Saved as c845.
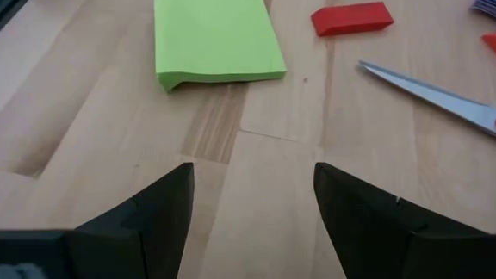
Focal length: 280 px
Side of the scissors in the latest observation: right.
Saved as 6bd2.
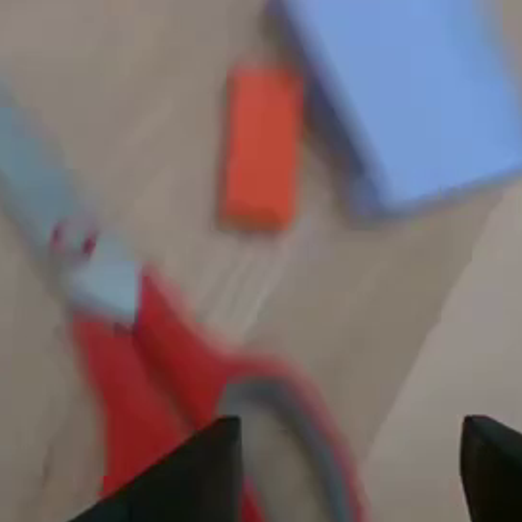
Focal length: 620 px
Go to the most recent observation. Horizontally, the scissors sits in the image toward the left.
